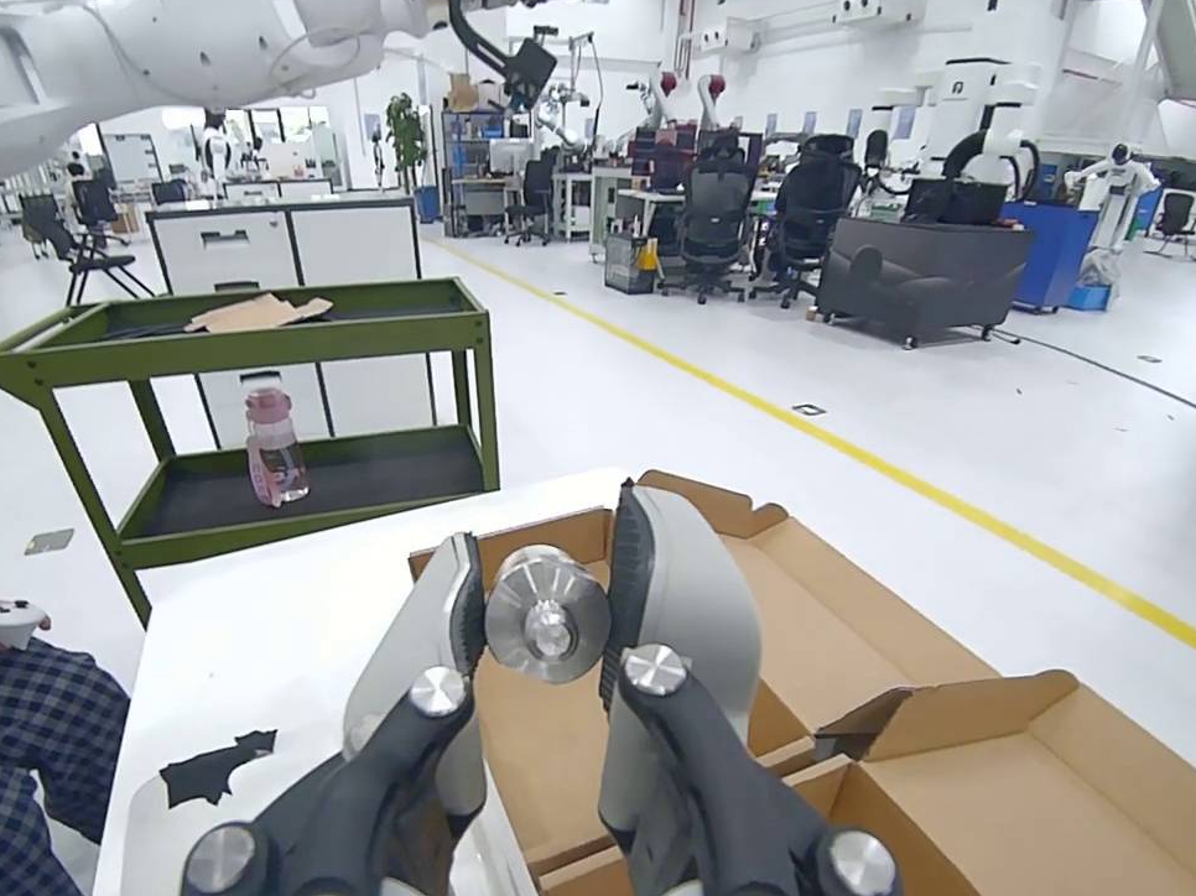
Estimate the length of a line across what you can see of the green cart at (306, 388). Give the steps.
True size ≈ 66.8 cm
Opposite edges: (71, 478), (487, 319)
Size in pixels = √((487 − 71)² + (478 − 319)²) = 445 px
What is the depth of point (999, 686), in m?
0.404
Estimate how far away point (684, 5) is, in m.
5.273
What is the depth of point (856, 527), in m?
1.758
